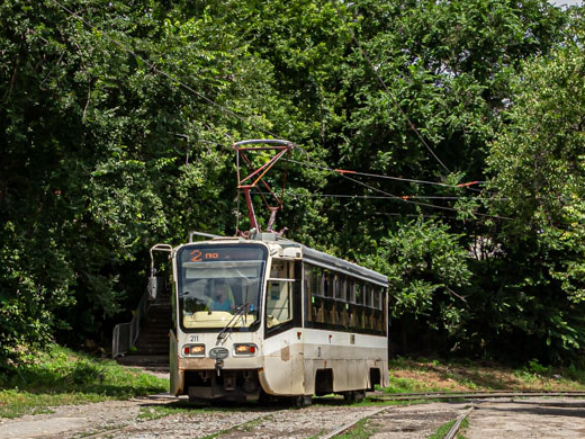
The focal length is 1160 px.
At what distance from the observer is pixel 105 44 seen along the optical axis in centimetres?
2385

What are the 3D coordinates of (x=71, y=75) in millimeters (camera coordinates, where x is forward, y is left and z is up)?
(24381, 4714, 3060)

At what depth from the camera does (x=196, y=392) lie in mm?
22790

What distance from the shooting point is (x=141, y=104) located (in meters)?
25.2

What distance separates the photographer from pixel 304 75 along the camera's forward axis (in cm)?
4163

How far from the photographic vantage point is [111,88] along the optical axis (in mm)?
24706

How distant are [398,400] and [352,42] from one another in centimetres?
1736

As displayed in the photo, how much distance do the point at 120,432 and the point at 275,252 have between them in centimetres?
580

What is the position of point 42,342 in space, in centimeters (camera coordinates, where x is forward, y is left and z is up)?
(2781, 605, -298)

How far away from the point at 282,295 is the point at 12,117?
7485 mm

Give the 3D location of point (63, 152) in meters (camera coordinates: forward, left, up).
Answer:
(26.66, 5.33, 1.55)

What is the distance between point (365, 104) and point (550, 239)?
33.4ft

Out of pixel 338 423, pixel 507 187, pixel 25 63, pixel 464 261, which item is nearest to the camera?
pixel 338 423

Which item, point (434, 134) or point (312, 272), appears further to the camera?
point (434, 134)

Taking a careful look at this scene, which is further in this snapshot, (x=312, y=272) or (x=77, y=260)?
(x=77, y=260)

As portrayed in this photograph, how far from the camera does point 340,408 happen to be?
25.0 metres

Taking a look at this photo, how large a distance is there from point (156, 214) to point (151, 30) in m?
4.23

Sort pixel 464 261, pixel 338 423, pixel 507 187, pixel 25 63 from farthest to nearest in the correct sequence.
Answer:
1. pixel 464 261
2. pixel 507 187
3. pixel 25 63
4. pixel 338 423

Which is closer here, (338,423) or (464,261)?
(338,423)

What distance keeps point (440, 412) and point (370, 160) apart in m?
19.1

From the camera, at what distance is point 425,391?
38.5 meters

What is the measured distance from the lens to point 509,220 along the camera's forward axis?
40.8 m

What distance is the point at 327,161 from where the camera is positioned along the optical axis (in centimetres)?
4327
